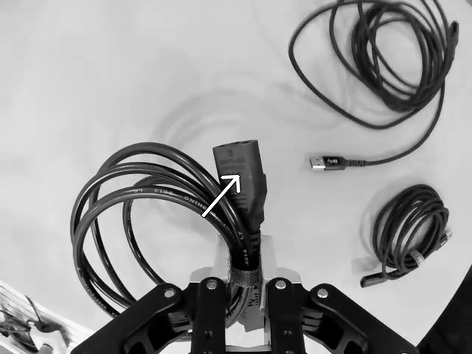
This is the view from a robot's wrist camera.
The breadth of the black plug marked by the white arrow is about 19 mm.
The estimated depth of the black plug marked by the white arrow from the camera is 126 mm.
